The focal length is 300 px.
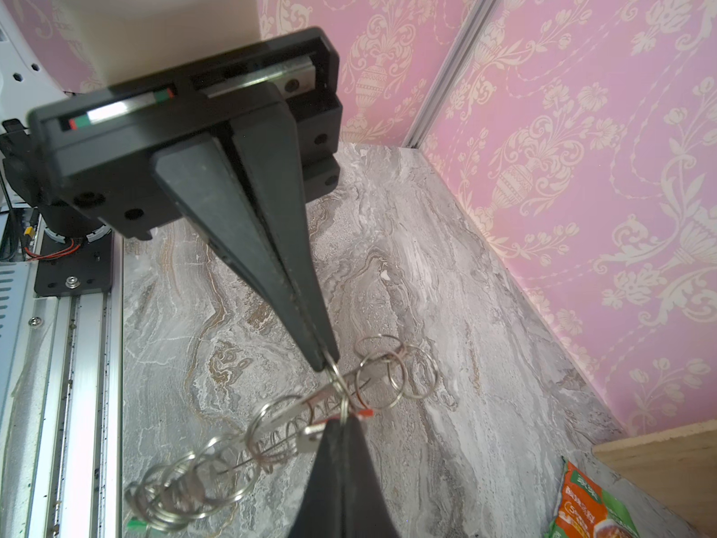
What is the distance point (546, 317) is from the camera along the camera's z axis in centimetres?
65.5

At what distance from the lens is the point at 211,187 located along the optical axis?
0.09 metres

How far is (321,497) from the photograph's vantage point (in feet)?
0.21

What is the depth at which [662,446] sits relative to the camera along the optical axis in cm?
43.0

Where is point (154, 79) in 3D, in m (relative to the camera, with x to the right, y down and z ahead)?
(-0.065, -0.056, 0.090)

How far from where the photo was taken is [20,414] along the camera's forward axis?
0.876ft

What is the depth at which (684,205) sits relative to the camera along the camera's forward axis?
1.589 ft

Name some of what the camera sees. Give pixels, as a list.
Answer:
- red-tagged key [367,413]
- green-tagged key [134,525]

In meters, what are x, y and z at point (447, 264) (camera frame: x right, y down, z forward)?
(0.180, -0.009, 0.631)

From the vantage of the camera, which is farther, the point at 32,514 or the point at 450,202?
the point at 450,202

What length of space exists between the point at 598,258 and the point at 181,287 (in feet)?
2.30

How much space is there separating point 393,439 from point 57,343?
0.40 metres

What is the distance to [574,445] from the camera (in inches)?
19.49

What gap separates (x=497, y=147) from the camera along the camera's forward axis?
72.2cm

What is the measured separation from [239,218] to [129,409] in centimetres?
32.6

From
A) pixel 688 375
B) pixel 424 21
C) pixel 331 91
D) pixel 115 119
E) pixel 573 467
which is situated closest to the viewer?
pixel 115 119

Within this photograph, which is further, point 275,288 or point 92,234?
point 92,234

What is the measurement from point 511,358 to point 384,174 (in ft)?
1.50
